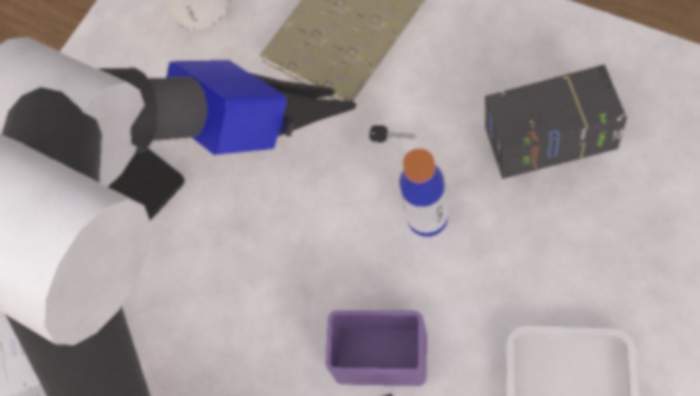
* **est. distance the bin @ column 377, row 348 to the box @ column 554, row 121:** 11.5 inches
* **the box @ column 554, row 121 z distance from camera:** 37.4 inches
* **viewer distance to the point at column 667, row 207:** 38.5 inches
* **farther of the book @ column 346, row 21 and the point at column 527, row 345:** the book @ column 346, row 21
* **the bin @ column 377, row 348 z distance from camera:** 37.7 inches
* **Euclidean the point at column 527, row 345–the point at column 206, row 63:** 16.4 inches
